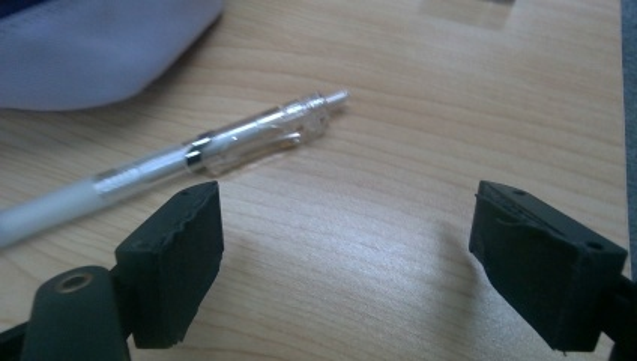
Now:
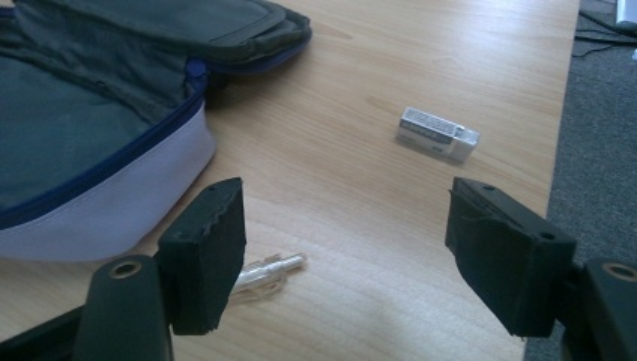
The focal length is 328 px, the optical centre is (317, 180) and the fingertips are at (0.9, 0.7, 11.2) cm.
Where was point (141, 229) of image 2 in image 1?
[143, 72]
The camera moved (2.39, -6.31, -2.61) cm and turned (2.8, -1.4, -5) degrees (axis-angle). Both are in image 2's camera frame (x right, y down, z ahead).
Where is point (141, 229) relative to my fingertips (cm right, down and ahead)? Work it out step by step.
Match in image 1: (143, 72)
Lens distortion: small
Corrected for the turn = (143, 72) rotated by (-2.8, 1.4, 5) degrees = (165, 77)
Disparity in y = 77 − 229 = -152 px
Pixels from centre = 77 − 180 = -103 px
Depth = (focal length × move down − pixels from centre × move ahead) / disparity = (328 × (-6.31) − (-103) × (-2.61)) / (-152) = (-2069.68 − 268.83) / (-152) = -2338.51 / (-152) = 15.4 cm
Right of the camera = (x − centre x) × depth / focal length = (141 − 317) × 15.4 / 328 = -8.3 cm
Down from the camera = (y − centre y) × depth / focal length = (229 − 180) × 15.4 / 328 = 2.3 cm
Offset = (right, down, depth) − fingertips = (-8.3, 2.3, 15.4) − (0.9, 0.7, 11.2) = (-9.2, 1.6, 4.2) cm
If I closed now, would that point be between the fingertips? no
